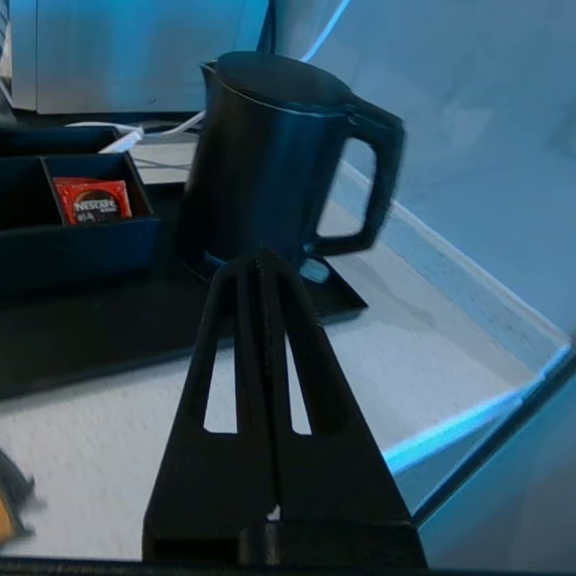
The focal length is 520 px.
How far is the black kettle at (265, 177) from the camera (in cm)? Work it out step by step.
Actual size ≈ 17.5 cm
Opposite edges: (193, 159), (388, 208)
Size in pixels = √((388 − 193)² + (208 − 159)²) = 201 px
Distance = focal length × actual size / size in pixels = 520 × 17.5 / 201 = 45.3 cm
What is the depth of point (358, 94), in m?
0.63
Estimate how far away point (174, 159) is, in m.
0.67
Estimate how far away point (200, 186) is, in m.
0.46
